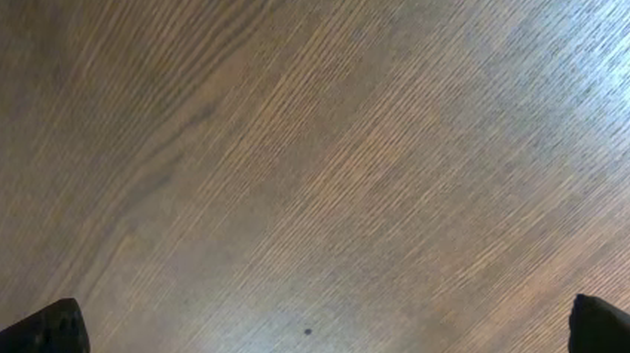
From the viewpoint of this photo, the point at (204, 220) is 0.30 m away.
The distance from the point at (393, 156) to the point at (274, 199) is 0.07 m.
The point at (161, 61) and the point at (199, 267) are 0.13 m apart.
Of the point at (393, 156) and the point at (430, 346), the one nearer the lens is the point at (393, 156).
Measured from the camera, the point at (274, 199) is 0.29 m away.
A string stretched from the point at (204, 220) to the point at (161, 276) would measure 0.05 m.
